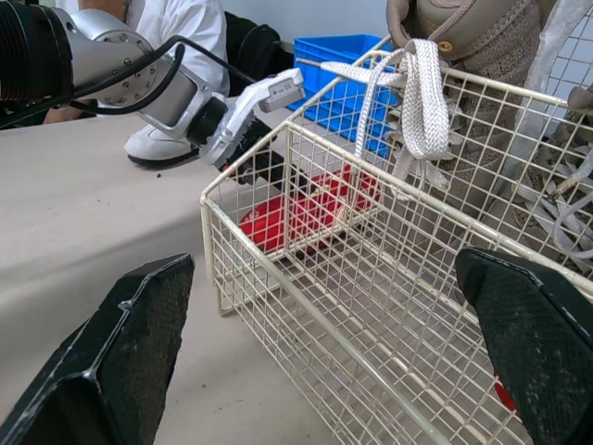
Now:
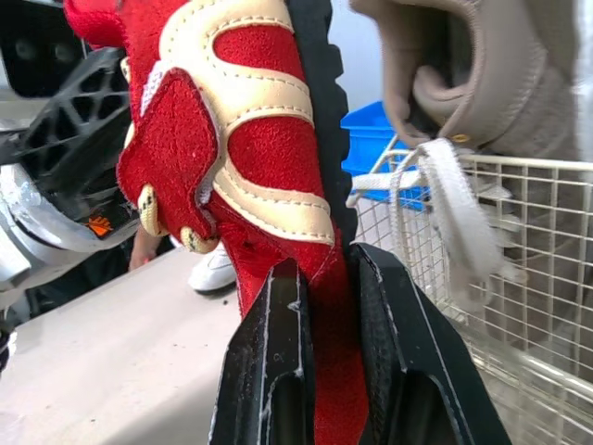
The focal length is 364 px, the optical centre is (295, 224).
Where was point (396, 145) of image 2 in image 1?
[383, 46]
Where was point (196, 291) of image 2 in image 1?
[131, 158]
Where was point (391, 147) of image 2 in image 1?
[378, 48]
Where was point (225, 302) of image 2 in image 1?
[159, 175]
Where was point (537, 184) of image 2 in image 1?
[487, 104]
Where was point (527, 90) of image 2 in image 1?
[512, 14]
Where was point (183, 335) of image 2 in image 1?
[109, 194]
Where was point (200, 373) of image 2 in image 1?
[124, 228]
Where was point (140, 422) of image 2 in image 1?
[53, 257]
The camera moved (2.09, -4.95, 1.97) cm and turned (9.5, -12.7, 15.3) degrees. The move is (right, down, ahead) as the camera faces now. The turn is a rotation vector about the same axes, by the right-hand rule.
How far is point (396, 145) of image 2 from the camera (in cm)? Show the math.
Same point in image 1: (383, 46)
Lens distortion: small
Without the rotation = (383, 46) rotated by (-9.5, 12.7, -15.3) degrees = (420, 80)
Parallax in y = 80 - 145 = -65 px
Pixels from centre = 80 - 224 = -144 px
Depth = (focal length · move down - pixels from centre · move ahead) / parallax = (364 · (-4.95) - (-144) · 1.97) / (-65) = (-1801.8 - (-283.68)) / (-65) = -1518.12 / (-65) = 23.4 cm
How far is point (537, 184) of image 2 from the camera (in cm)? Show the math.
Same point in image 1: (487, 104)
Lens distortion: small
Without the rotation = (487, 104) rotated by (-9.5, 12.7, -15.3) degrees = (553, 95)
Parallax in y = 95 - 184 = -89 px
Pixels from centre = 95 - 224 = -129 px
Depth = (focal length · move down - pixels from centre · move ahead) / parallax = (364 · (-4.95) - (-129) · 1.97) / (-89) = (-1801.8 - (-254.13)) / (-89) = -1547.67 / (-89) = 17.4 cm
